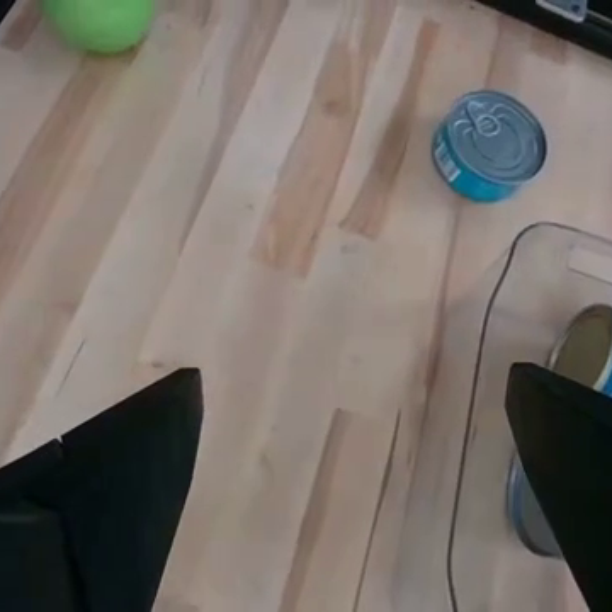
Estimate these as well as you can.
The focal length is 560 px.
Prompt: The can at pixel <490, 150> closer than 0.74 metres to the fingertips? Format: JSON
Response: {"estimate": true}

